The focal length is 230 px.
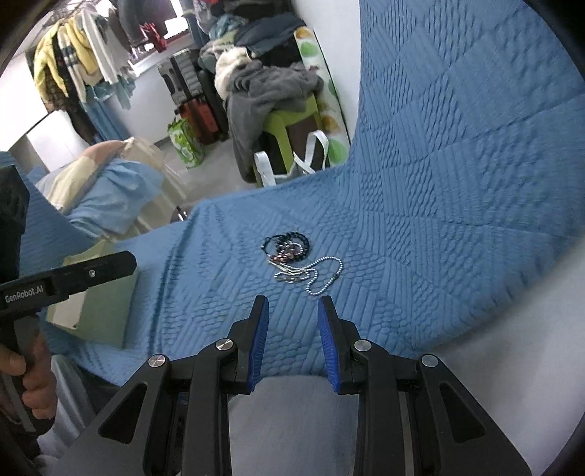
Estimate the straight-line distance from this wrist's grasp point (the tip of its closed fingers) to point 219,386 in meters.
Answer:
0.078

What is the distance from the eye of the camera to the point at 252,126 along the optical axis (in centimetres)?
65.7

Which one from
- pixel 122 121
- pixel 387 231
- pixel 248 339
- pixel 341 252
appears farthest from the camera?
pixel 122 121

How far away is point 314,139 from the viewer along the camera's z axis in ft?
1.978

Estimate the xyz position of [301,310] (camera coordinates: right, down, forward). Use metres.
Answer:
(0.015, 0.089, 0.291)

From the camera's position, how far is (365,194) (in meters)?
0.336

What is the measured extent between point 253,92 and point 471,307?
2.528 ft

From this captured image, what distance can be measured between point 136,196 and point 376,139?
0.813m

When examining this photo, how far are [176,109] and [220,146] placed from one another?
500mm

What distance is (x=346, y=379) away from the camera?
0.208 feet

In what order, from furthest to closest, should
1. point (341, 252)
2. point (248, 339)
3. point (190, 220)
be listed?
1. point (190, 220)
2. point (341, 252)
3. point (248, 339)

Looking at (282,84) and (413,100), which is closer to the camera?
(413,100)

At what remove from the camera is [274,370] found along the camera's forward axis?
0.813ft

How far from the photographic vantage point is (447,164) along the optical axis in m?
0.141

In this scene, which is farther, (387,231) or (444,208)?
(387,231)

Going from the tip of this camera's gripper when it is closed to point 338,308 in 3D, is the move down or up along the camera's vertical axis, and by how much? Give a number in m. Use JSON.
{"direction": "down", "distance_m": 0.048}

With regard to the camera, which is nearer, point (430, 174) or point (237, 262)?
point (430, 174)

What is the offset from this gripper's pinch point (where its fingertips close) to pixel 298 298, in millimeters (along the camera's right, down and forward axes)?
(10, 38, 173)

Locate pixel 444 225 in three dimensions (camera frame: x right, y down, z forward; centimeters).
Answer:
(13.3, -1.6, 15.9)

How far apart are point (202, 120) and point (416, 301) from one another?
5.906 feet

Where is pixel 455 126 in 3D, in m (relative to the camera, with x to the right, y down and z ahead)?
(0.124, -0.087, 0.117)

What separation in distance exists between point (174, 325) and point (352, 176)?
15.36 inches

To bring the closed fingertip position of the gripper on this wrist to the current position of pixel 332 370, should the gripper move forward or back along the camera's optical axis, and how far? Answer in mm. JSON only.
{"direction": "back", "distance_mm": 58}

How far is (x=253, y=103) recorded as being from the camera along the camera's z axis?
0.590 metres

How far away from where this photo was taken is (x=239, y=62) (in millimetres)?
808

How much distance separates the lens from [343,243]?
33.9cm

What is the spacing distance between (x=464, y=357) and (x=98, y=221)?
920 millimetres
